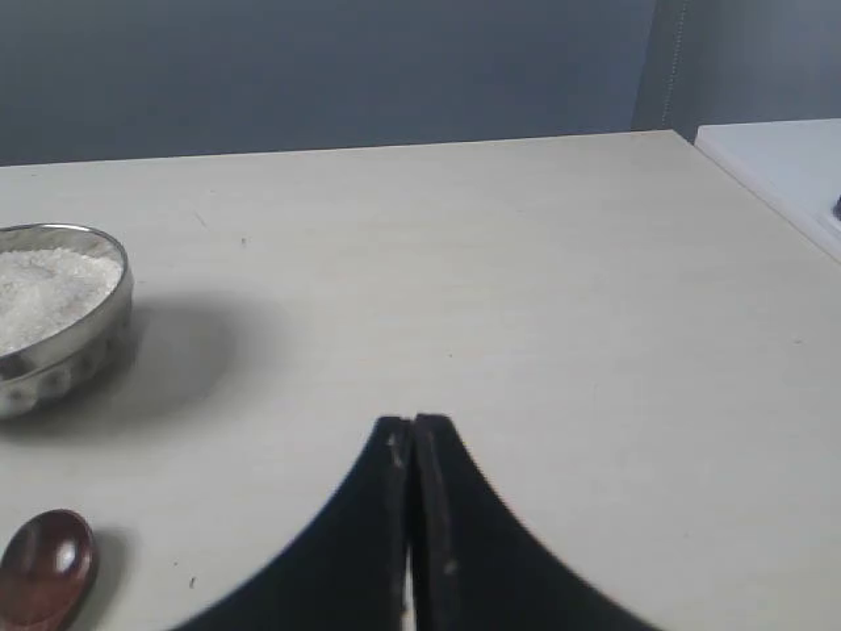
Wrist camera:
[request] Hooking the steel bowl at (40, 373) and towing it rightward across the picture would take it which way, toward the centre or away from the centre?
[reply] Toward the centre
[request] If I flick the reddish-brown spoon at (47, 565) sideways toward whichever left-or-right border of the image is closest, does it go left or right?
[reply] Left
